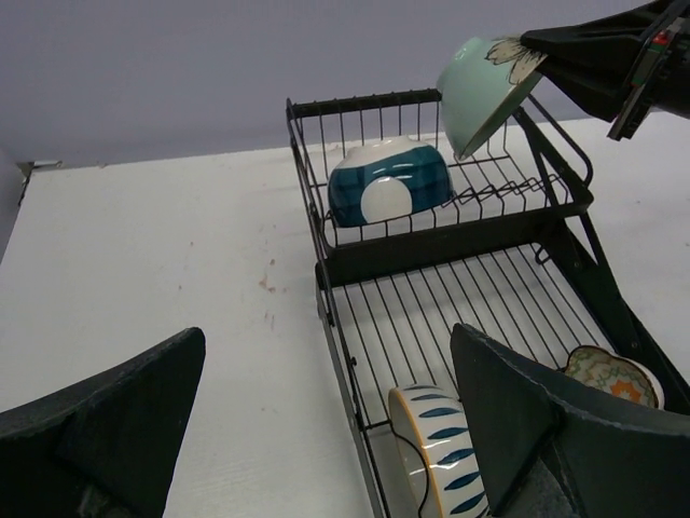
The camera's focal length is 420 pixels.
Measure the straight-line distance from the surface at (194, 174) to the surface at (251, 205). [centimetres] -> 10.3 centimetres
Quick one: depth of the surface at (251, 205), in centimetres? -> 54.5 centimetres
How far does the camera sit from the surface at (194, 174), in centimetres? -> 57.4 centimetres
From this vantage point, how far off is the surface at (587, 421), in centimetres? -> 6.7 centimetres
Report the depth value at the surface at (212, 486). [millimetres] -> 355 millimetres
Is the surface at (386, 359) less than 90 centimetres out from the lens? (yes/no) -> Yes
